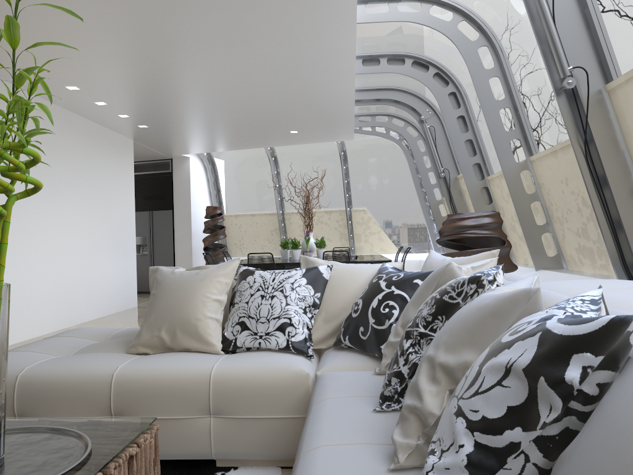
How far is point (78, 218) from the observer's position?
7.60 metres

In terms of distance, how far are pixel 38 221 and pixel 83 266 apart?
1238mm

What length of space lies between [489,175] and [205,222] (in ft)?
20.9

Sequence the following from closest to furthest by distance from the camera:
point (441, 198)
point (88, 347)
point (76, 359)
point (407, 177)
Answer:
point (76, 359) < point (88, 347) < point (441, 198) < point (407, 177)

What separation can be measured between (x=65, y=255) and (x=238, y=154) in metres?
5.53

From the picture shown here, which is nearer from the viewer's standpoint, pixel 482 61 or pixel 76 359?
pixel 76 359

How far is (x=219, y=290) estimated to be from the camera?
2.95m

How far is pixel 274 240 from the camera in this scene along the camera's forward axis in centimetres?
1248

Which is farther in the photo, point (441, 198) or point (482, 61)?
point (441, 198)

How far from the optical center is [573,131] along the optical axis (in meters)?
3.40

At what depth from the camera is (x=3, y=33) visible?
163 centimetres

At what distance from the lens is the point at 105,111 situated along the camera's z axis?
7.48m

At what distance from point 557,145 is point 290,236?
8.53 metres

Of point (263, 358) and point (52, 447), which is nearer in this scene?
point (52, 447)

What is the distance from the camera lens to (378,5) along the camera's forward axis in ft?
17.0

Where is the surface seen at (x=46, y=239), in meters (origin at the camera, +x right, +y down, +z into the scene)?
(-3.34, 0.02, 6.77)

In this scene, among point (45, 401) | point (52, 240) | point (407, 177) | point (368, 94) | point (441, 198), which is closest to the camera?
point (45, 401)

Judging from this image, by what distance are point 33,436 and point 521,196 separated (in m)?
4.30

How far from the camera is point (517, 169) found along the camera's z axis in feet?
16.1

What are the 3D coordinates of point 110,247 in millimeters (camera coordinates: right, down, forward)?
(-3220, 159, 8561)

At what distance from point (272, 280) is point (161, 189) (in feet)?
31.2

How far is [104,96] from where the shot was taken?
6774 mm

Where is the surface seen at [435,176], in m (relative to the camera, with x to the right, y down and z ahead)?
(2.07, -1.06, 9.53)
